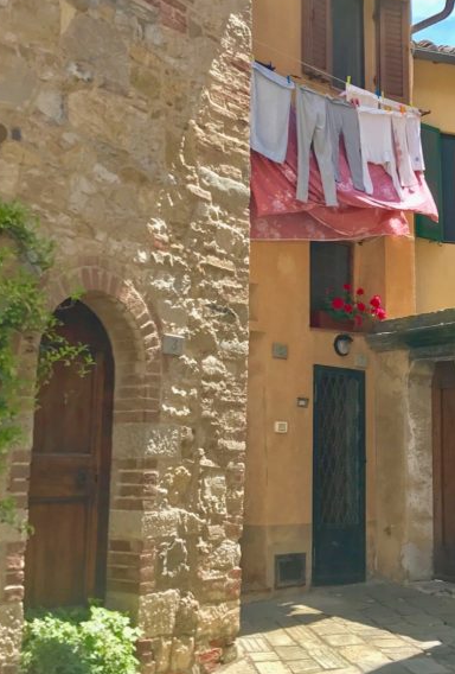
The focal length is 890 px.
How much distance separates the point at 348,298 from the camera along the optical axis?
9255mm

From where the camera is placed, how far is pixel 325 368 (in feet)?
29.2

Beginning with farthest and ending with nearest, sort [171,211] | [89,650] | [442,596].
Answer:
[442,596] → [171,211] → [89,650]

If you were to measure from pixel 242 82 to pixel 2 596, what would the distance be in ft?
11.8

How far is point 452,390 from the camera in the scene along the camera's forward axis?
8850 mm

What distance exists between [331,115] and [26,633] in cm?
577

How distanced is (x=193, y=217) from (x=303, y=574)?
14.3 ft

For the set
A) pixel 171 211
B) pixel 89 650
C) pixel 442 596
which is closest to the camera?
pixel 89 650

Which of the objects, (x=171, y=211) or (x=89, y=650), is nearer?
(x=89, y=650)

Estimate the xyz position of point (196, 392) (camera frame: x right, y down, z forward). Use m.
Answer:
(-0.19, 0.33, 5.31)

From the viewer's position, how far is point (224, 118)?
5.72 meters

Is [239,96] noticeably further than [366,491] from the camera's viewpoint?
No

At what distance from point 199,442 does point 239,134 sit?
2040mm

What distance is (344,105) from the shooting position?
28.1 feet

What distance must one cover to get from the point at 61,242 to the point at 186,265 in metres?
0.97

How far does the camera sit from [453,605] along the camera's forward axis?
7.52 meters

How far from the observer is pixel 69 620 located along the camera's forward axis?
4.53 m

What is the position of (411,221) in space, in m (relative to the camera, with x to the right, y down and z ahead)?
(2.06, -1.30, 9.90)

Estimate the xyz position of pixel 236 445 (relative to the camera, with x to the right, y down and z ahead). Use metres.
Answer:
(0.05, 0.67, 5.58)

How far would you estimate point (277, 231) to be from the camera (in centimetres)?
771

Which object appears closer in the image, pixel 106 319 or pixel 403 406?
pixel 106 319

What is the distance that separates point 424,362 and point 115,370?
4.58m

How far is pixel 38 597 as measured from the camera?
4.71m
